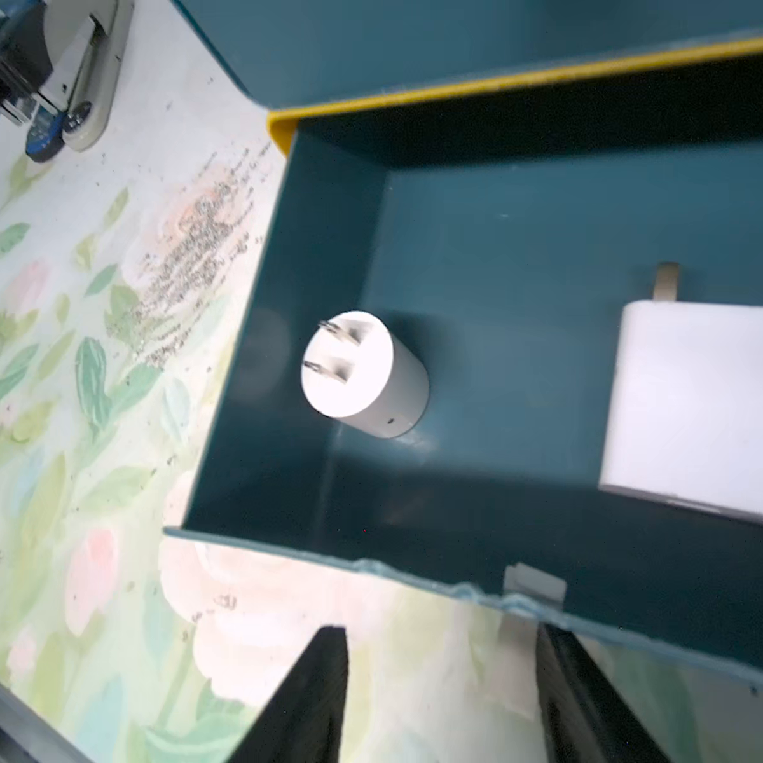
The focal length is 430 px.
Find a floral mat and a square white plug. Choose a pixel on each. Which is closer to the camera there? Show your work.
Floral mat: pixel (11, 396), depth ≈ 26.8 cm
Square white plug: pixel (715, 409), depth ≈ 10.2 cm
Comparison: 10.2 < 26.8
Closer to the camera: square white plug
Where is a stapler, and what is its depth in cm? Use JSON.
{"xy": [57, 65], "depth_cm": 31.8}
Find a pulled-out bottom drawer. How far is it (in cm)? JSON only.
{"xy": [329, 219], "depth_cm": 16.0}
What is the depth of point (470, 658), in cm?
13.8
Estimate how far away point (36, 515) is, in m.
0.23
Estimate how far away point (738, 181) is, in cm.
14.0
